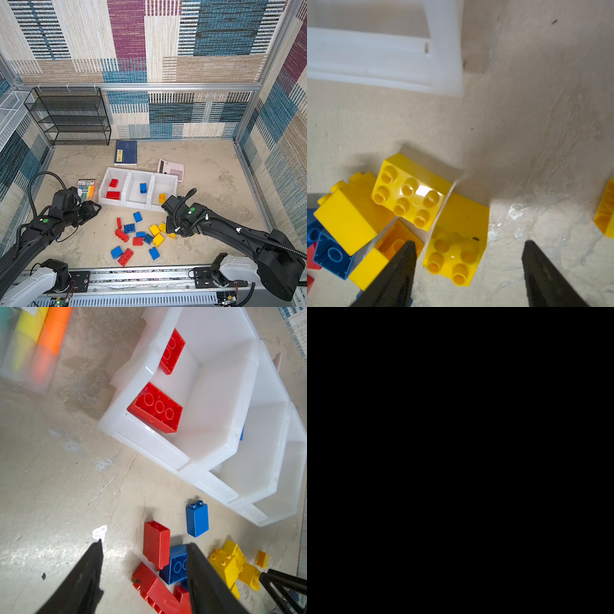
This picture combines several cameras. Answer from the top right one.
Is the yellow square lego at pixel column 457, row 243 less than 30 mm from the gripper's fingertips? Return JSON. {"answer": true}
